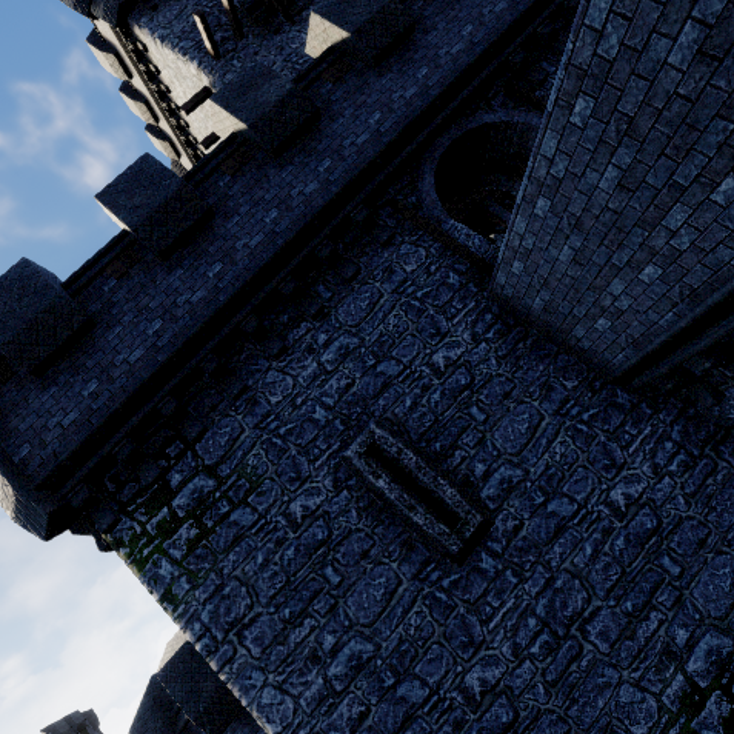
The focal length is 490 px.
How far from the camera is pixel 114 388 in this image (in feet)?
28.0

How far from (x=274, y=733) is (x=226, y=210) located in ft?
28.9

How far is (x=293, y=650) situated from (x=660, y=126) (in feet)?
26.3

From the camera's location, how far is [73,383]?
339 inches

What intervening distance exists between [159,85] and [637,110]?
23.1m

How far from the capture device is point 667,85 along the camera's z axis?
402cm

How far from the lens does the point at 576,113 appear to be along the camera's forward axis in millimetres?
4803

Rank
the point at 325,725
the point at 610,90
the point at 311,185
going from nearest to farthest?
the point at 610,90 → the point at 325,725 → the point at 311,185

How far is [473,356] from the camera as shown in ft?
28.5

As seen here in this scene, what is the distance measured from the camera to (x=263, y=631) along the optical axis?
759 cm

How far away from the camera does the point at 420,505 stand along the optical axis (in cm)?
778

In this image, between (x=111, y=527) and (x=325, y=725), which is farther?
(x=111, y=527)

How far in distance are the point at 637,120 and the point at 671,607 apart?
6.68 meters

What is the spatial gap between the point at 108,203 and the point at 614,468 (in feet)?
32.9

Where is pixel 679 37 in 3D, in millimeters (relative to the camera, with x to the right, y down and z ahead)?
(2362, -2492, 3693)

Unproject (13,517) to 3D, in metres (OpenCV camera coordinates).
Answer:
(-5.98, 2.54, 8.34)

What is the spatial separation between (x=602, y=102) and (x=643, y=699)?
7.65 metres

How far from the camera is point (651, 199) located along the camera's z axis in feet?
16.3

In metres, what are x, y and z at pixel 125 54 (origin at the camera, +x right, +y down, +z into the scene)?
(-10.16, -13.14, 20.42)

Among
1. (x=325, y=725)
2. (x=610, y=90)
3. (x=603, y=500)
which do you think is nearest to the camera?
(x=610, y=90)

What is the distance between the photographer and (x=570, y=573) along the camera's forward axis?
750 centimetres

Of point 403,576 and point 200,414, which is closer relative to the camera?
point 403,576
